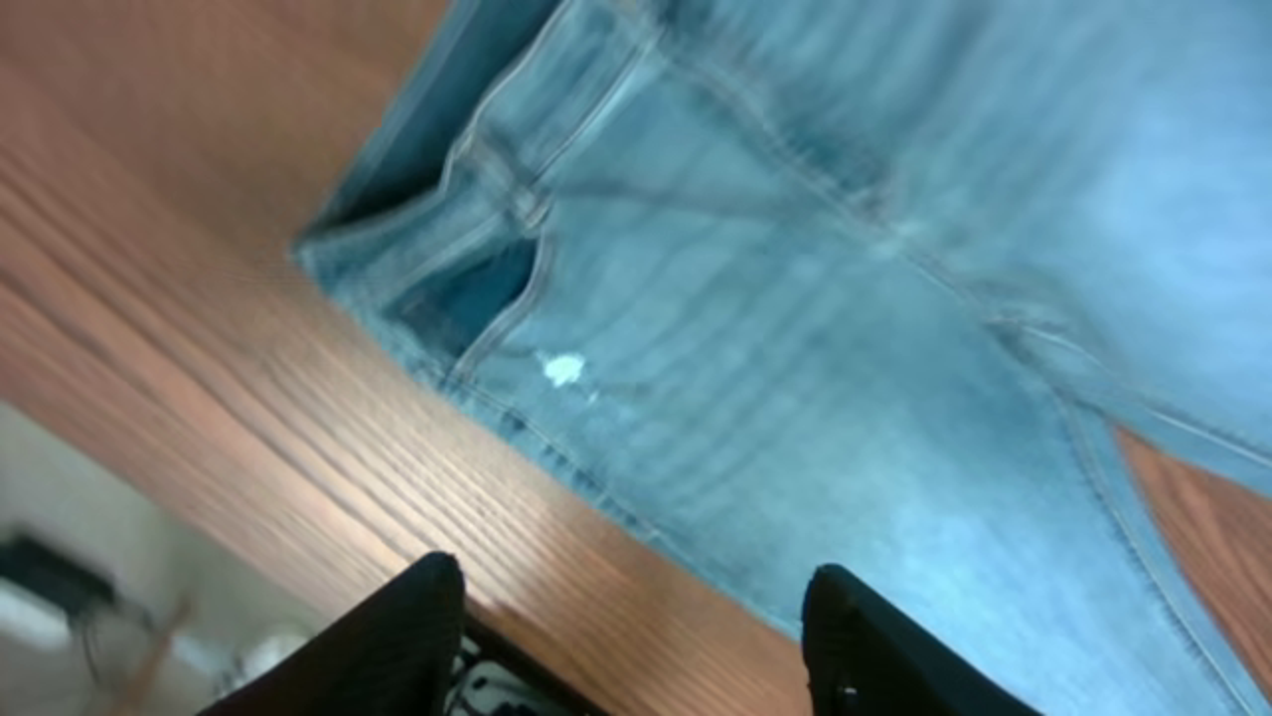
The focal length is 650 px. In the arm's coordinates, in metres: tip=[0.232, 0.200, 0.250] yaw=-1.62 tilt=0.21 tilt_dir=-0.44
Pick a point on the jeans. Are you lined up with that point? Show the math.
Jeans: pixel (797, 249)
Spot straight below the gripper: (598, 296)
Offset right in the image ≈ 0.106 m
Offset up in the image ≈ 0.025 m
Image right, in the arm's axes = (cos(yaw), sin(yaw)) = (cos(-1.62), sin(-1.62)) = (-0.049, -0.999)
Image up, in the arm's axes = (-sin(yaw), cos(yaw)) = (0.999, -0.049)
Move = offset right × image right + offset up × image up = 0.106 × (-0.049, -0.999) + 0.025 × (0.999, -0.049) = (0.020, -0.107) m
Goal = tip + move = (0.232, 0.200) + (0.020, -0.107) = (0.252, 0.093) m
Distance to move = √(0.020² + (-0.107)²) = 0.109 m
Lined up (within 0.02 m)? 0.109 ≥ 0.02, so no
